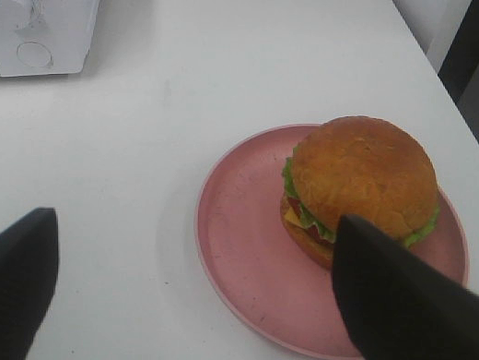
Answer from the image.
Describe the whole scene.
A burger with a browned bun and green lettuce sits on a round pink plate on a white surface. Two dark, blurry gripper fingers reach in from the lower left and lower right. Part of a pale object is visible in the upper left corner.

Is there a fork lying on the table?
No, there is no fork.

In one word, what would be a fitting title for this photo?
Burger

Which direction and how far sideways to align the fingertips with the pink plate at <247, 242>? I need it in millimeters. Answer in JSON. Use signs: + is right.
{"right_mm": 40}

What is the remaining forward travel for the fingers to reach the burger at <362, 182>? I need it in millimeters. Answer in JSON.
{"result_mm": 153}

